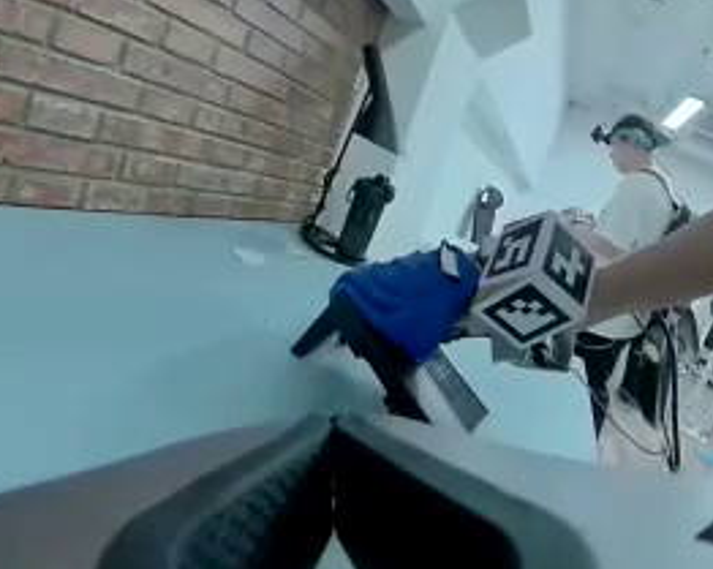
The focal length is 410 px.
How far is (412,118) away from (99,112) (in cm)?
81.7

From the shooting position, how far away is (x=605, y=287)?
0.333 m

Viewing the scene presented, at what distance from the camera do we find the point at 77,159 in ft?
1.771

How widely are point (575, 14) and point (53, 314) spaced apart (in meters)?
4.872

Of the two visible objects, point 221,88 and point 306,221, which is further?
point 306,221

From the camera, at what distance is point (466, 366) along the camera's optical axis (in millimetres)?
668

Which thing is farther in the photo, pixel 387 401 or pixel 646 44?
pixel 646 44

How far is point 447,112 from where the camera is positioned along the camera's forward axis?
1283mm

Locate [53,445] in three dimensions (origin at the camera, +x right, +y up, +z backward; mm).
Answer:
(-196, -114, -231)

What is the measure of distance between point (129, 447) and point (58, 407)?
0.205 ft

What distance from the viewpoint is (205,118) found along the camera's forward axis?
2.340 feet

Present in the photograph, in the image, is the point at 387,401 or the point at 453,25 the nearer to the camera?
the point at 387,401

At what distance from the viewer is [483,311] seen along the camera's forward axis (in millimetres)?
330

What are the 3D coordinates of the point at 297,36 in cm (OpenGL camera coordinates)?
(-12.8, 55.3, -80.5)

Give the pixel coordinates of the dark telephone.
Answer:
[461, 398]

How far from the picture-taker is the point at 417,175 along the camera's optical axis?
1.278 meters

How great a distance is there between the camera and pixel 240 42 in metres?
0.687

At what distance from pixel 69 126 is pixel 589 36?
16.616 ft
